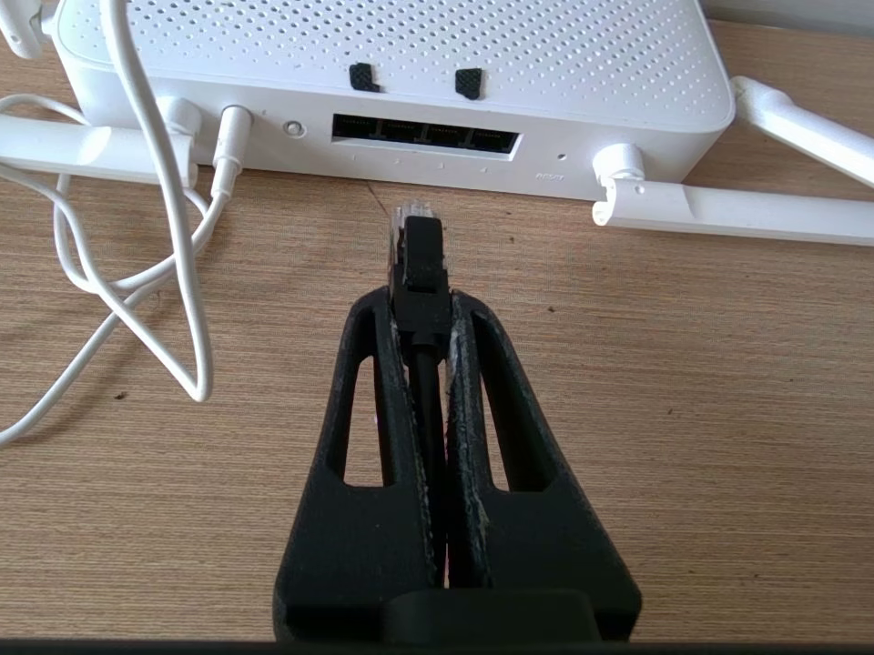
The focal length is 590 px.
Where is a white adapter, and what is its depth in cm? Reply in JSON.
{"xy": [604, 75], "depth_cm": 17.1}
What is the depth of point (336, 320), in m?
0.163
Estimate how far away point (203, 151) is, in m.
0.176
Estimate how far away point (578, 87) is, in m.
0.168
